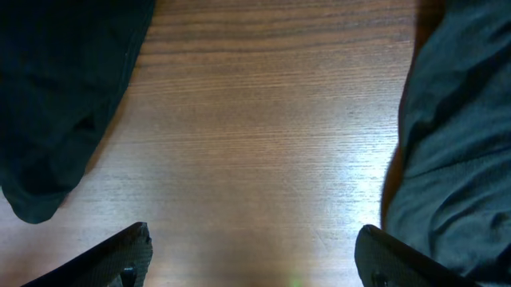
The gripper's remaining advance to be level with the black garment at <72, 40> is 15.1 cm.
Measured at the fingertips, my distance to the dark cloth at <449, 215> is 22.4 cm.
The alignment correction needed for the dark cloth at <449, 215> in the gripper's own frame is 17.5 cm to the right and 8.4 cm down.
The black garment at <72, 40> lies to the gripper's left.
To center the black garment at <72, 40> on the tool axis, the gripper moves 14.8 cm to the left and 6.0 cm up.
